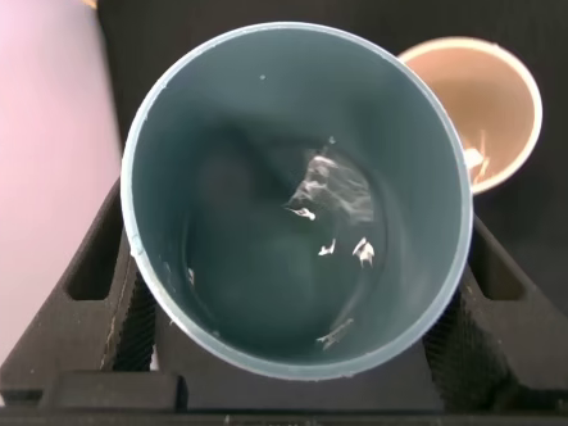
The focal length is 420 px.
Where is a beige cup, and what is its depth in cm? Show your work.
Pixel: (480, 80)
Opposite edges: (449, 37), (519, 165)
Size in pixels = sqrt((519 - 449)^2 + (165 - 37)^2) = 146 px
Physical size: about 7.2 cm
Distance from the camera = focal length * physical size / size in pixels = 420 * 7.2 / 146 = 20.7 cm
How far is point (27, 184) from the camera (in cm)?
30.7
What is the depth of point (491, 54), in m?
0.202
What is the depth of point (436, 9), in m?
0.312
